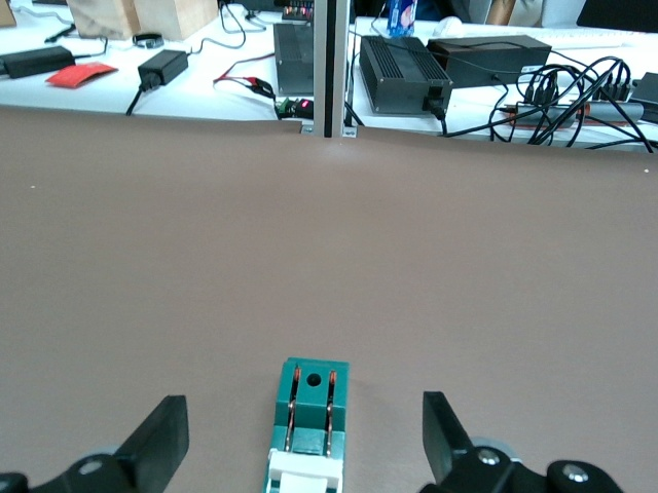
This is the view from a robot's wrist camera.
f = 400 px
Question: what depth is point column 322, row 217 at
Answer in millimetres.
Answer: 428

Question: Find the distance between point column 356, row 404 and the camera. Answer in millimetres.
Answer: 277

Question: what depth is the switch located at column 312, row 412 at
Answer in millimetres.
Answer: 228

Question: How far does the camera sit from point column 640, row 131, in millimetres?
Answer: 585

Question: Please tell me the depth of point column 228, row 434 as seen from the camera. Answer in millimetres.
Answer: 258

